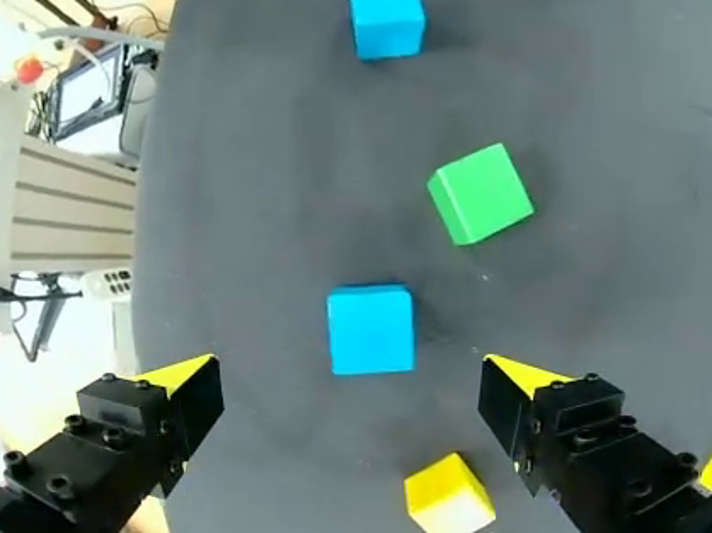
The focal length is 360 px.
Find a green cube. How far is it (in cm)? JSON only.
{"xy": [479, 194], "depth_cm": 12.6}
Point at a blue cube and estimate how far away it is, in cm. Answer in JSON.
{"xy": [384, 4], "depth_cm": 13.2}
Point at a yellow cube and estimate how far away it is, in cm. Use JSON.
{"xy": [448, 503], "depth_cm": 11.8}
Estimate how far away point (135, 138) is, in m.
0.686
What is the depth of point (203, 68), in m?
0.164
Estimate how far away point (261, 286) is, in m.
0.158
